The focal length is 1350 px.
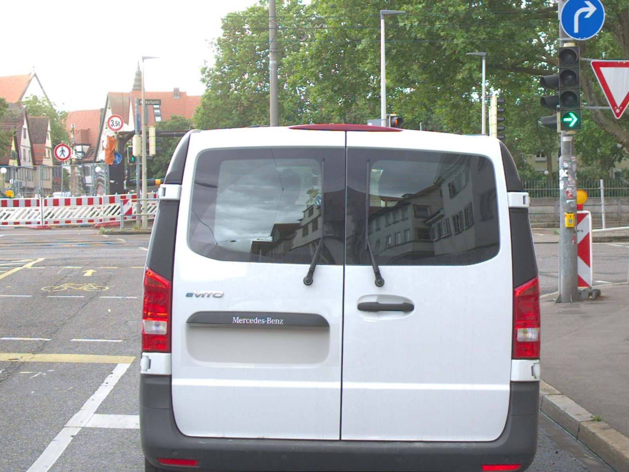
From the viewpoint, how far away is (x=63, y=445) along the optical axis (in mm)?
8274

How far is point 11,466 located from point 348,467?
2700mm

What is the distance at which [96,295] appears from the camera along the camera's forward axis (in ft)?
60.0

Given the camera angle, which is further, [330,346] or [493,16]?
[493,16]

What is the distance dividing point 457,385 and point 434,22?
3738cm

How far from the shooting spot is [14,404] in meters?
9.80

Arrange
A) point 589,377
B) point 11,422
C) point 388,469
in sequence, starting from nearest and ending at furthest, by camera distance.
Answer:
point 388,469 < point 11,422 < point 589,377

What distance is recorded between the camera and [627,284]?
2146 centimetres

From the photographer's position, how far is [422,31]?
43.9m

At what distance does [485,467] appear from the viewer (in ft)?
19.0

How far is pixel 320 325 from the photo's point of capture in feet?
19.1

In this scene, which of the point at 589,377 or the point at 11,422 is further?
the point at 589,377

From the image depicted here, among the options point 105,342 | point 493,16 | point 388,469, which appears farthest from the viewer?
point 493,16

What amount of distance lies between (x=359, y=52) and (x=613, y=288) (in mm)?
29149

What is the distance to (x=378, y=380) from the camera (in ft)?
19.2

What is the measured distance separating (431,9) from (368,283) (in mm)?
36596

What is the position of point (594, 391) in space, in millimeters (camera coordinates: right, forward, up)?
(2090, 10038, -1151)

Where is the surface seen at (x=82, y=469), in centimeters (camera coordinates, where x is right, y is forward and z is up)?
(-131, 758, -130)

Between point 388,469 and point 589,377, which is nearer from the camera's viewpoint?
point 388,469

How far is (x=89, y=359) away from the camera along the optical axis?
12007 mm

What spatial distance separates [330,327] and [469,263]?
2.17 ft

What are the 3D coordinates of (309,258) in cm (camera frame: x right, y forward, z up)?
(-2, 584, -10)

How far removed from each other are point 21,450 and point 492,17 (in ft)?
115
